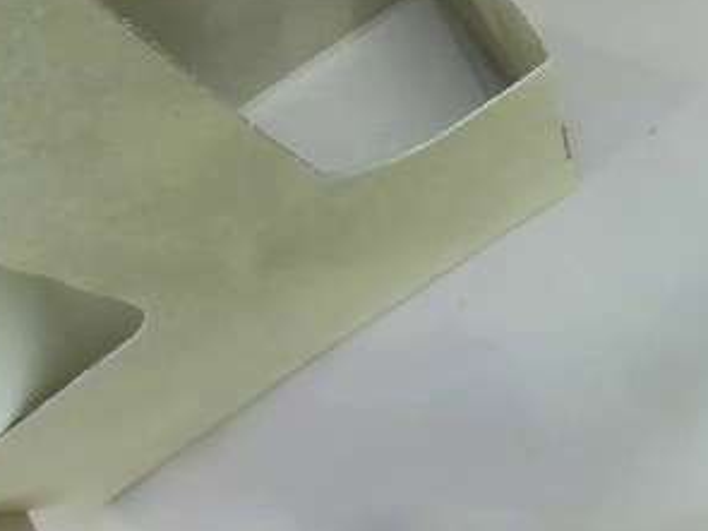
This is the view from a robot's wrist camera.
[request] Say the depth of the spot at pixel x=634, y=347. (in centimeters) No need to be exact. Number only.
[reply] 23
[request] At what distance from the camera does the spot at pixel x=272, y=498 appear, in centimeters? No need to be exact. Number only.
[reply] 25
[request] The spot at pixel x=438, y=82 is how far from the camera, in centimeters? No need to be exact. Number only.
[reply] 27
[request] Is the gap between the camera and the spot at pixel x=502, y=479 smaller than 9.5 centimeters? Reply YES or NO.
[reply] NO
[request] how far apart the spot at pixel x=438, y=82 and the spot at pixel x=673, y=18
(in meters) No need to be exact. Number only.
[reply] 0.08
